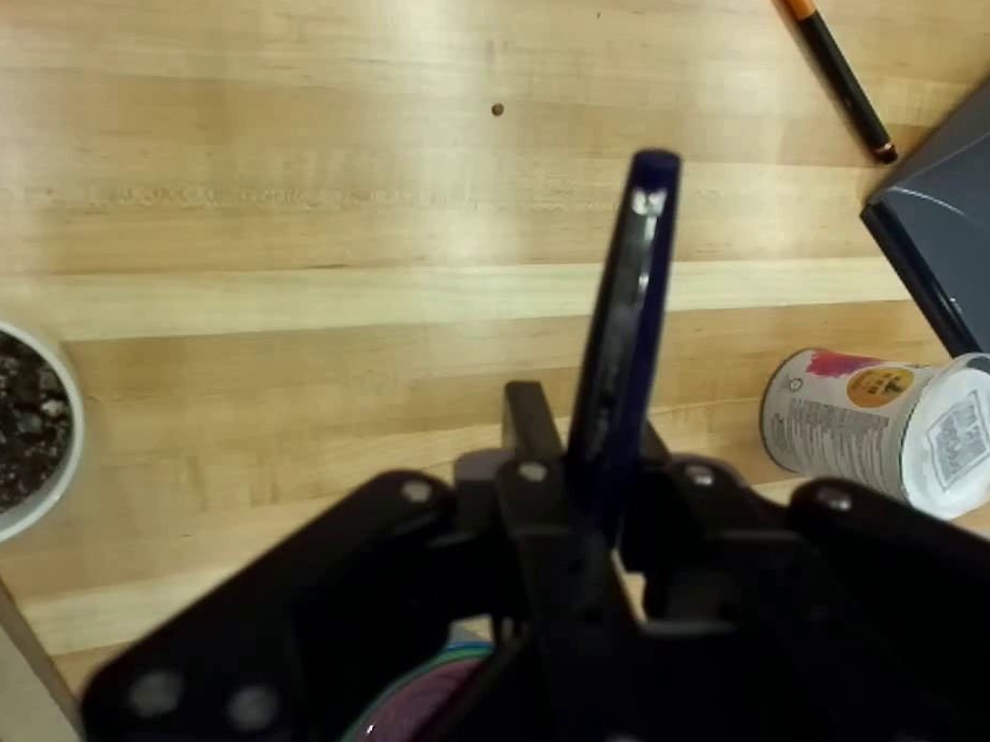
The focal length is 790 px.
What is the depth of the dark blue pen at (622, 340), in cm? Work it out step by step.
Physical size ≈ 1.1 cm
Opposite edges: (588, 335), (658, 347)
Size in pixels = √((658 - 588)² + (347 - 335)²) = 71 px
Distance from the camera = focal length × physical size / size in pixels = 790 × 1.1 / 71 = 12.2 cm
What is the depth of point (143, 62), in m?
0.31
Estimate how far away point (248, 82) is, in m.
0.33
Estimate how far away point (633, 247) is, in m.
0.13
